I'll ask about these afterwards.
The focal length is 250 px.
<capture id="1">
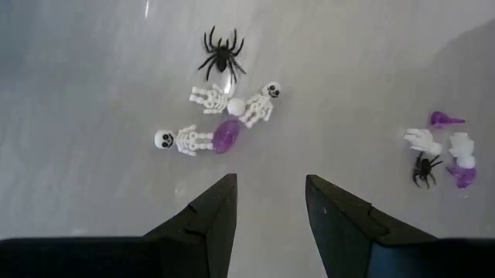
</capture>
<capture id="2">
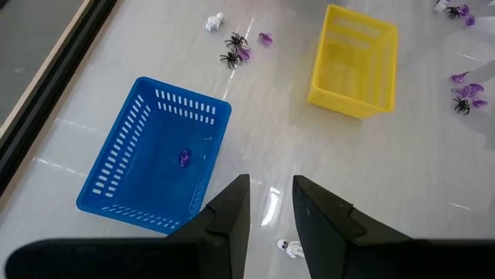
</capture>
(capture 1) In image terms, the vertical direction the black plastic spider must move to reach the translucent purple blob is down.
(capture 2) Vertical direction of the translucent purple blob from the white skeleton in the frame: up
